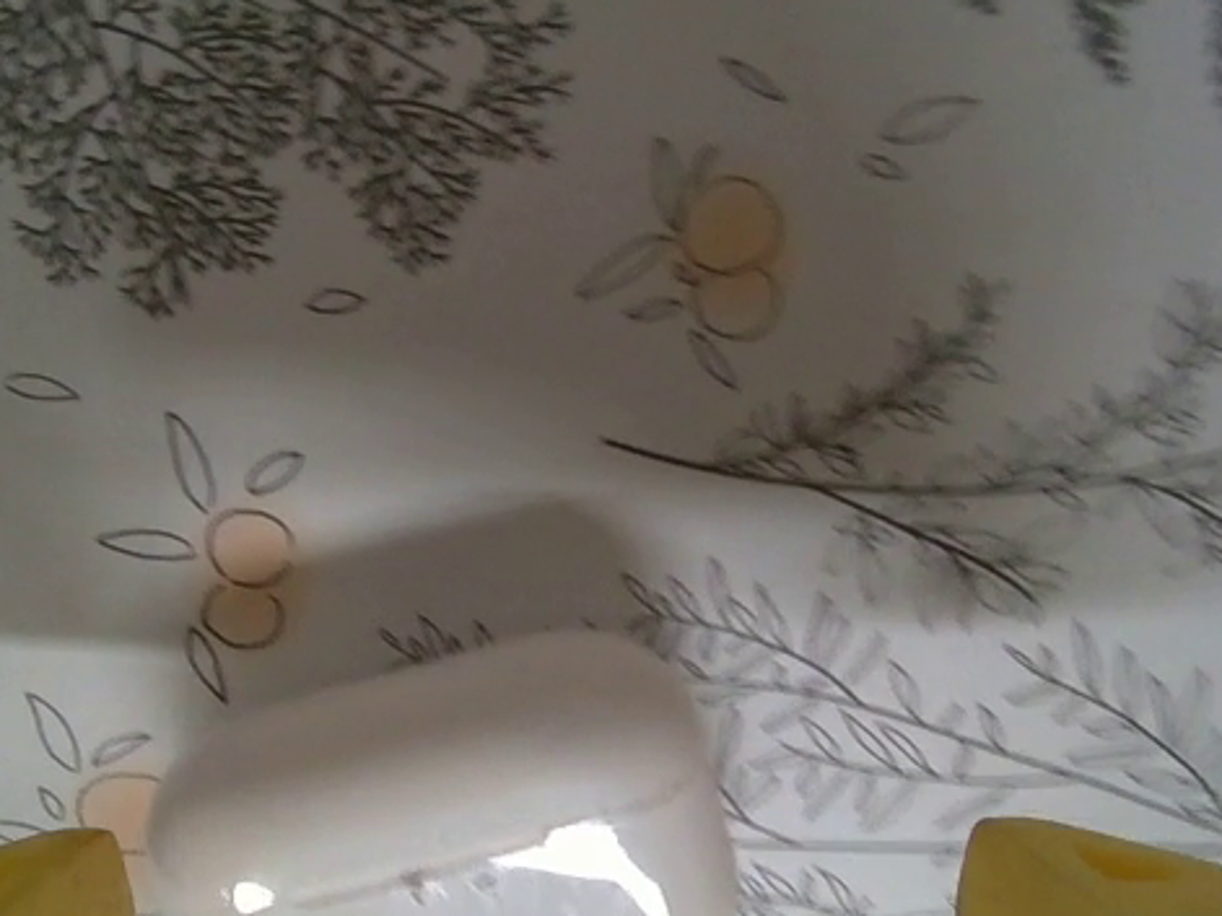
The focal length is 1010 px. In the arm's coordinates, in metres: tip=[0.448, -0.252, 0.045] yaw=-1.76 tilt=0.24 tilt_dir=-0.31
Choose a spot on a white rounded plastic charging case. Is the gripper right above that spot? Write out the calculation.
White rounded plastic charging case: at (447, 862)
Where the gripper would land: (540, 847)
Error right in the image ≈ -0.009 m
Error up in the image ≈ -0.002 m
Image right, in the arm's axes = (cos(yaw), sin(yaw)) = (cos(-1.76), sin(-1.76)) = (-0.188, -0.982)
Image up, in the arm's axes = (-sin(yaw), cos(yaw)) = (0.982, -0.188)
Move = error right × image right + error up × image up = -0.009 × (-0.188, -0.982) + (-0.002) × (0.982, -0.188) = (0.000, 0.009) m
Target = tip + move = (0.448, -0.252) + (0.000, 0.009) = (0.448, -0.243) m
Distance to move = √(0.000² + 0.009²) = 0.009 m
Lined up (within 0.02 m)? 0.009 < 0.02, so yes
